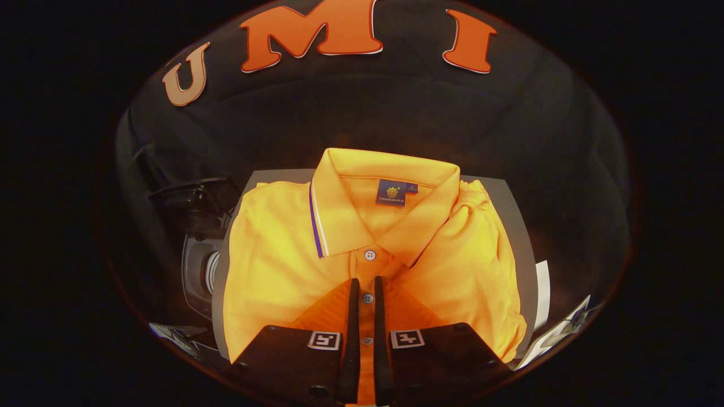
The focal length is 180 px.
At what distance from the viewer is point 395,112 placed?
0.458 metres

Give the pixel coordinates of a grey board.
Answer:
(517, 226)

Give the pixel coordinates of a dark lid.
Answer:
(192, 203)

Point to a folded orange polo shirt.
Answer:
(283, 265)

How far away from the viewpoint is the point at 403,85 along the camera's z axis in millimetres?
377

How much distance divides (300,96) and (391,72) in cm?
26.3

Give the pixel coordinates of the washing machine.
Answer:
(198,277)

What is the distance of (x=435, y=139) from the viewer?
0.536m

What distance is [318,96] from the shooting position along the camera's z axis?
1.327ft

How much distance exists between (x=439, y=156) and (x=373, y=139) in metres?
0.251

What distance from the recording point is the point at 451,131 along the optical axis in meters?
0.501

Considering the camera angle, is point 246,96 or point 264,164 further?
point 264,164

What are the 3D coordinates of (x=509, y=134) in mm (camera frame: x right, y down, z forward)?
(531, -304, 462)

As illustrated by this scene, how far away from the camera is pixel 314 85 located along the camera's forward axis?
0.371 meters

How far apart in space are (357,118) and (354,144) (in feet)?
0.349

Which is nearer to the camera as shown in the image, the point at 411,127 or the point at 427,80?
the point at 427,80

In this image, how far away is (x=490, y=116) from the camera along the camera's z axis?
0.419 metres

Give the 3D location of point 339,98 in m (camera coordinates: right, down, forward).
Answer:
(-0.076, -0.342, 0.417)

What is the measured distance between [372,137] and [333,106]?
0.171 meters

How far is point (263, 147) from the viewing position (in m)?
0.551

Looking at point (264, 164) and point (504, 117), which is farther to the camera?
point (264, 164)
